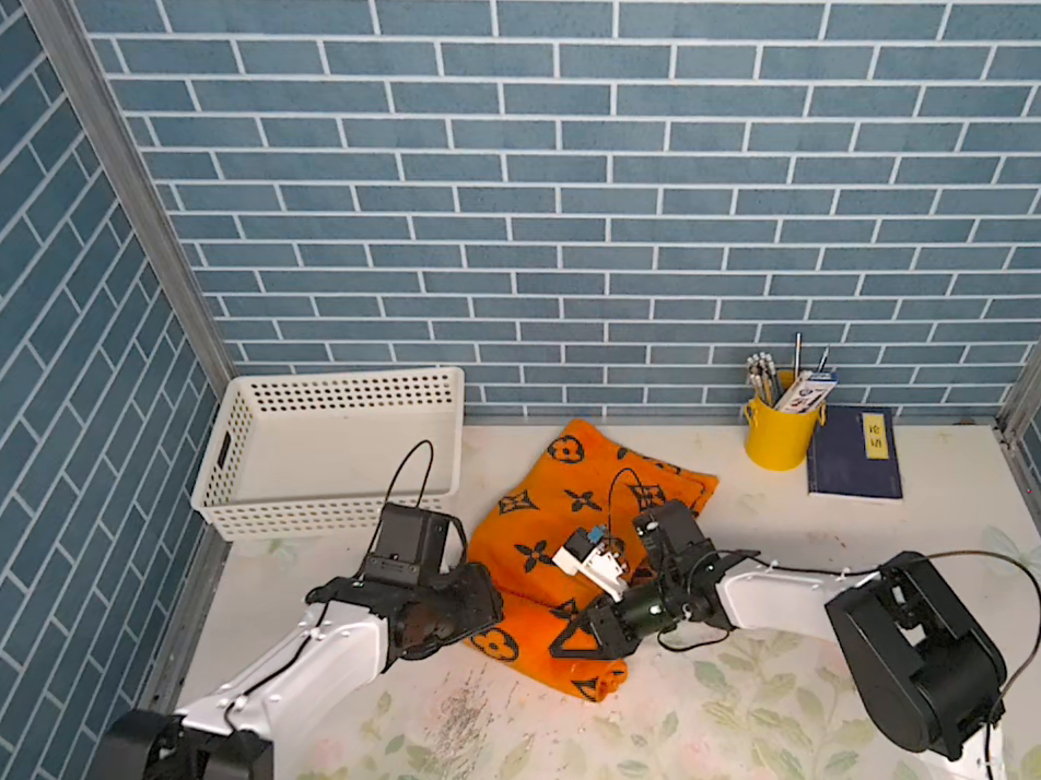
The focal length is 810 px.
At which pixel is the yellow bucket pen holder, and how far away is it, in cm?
(775, 440), 115.4 cm
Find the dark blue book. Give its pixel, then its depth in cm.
(855, 452), 119.4 cm
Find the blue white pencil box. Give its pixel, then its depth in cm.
(809, 388), 104.2 cm
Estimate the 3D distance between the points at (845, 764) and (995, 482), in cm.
52.2
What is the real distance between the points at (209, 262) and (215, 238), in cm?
4.7
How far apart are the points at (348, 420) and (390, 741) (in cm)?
52.2
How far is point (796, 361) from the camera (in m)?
1.141
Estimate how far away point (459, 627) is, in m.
0.821
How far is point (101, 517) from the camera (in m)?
0.907
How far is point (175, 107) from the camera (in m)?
0.899
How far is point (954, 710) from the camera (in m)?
0.585
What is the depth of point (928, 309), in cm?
111.6
